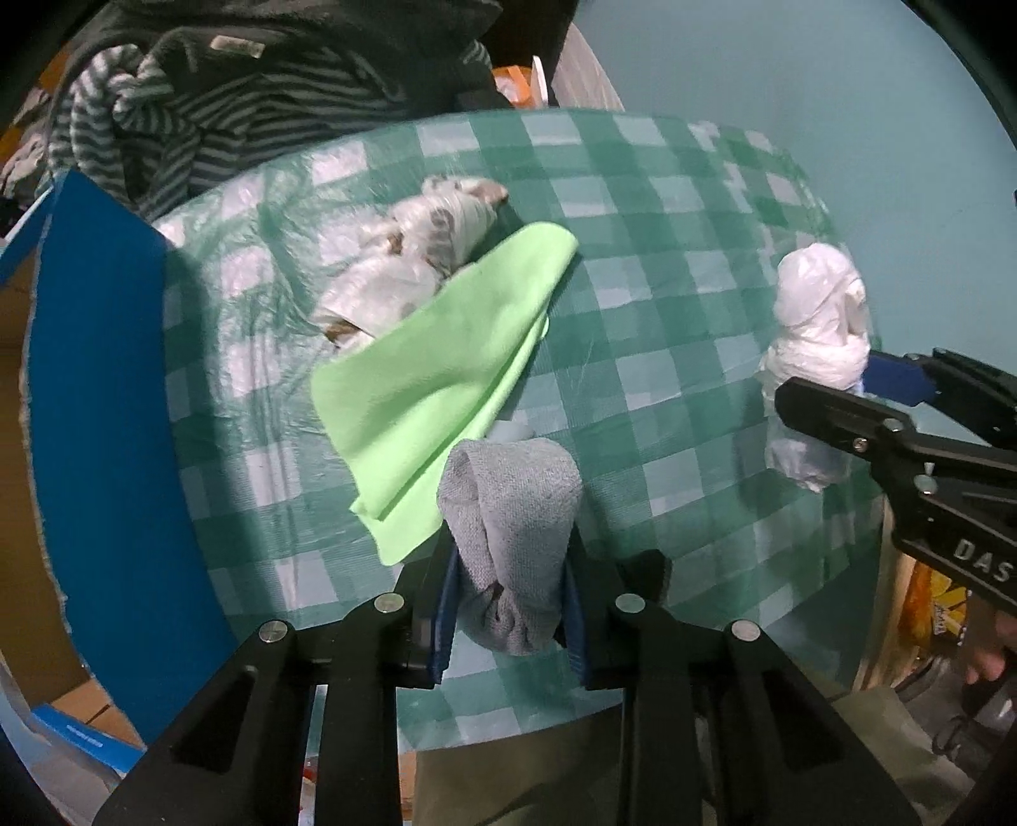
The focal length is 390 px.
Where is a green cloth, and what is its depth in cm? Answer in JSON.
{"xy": [393, 405], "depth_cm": 16.7}
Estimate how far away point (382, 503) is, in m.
0.178
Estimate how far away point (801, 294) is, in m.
0.098
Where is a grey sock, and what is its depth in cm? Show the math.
Location: (506, 500)
Opposite edges: (452, 533), (565, 552)
Size in the image = √((565 − 452)² + (552 − 533)²) = 115 px
Actual size ≈ 3.1 cm
Depth = focal length × actual size ÷ size in the image = 390 × 3.1 ÷ 115 = 10.5 cm
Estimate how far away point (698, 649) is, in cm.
6.6
